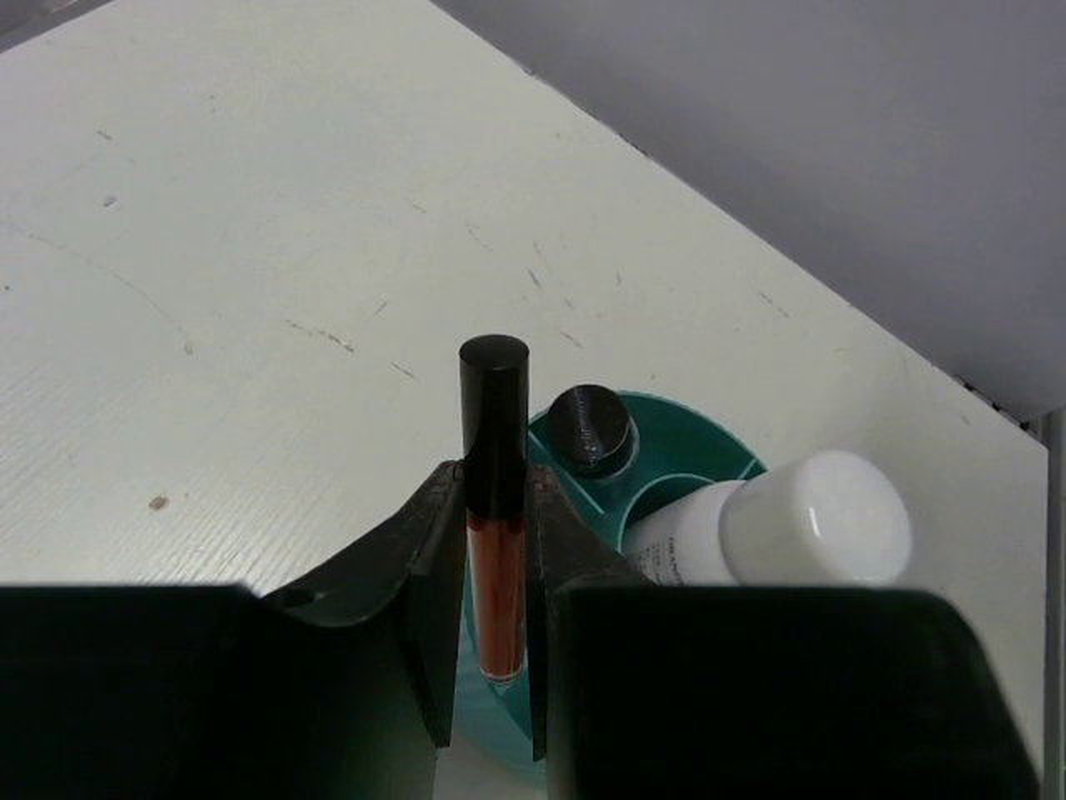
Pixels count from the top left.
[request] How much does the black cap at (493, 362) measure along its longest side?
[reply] 3.8 cm
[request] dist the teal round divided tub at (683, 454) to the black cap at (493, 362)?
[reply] 17.9 cm
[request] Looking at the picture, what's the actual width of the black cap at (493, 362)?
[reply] 1.3 cm
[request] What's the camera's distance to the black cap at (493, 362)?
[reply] 12.1 cm
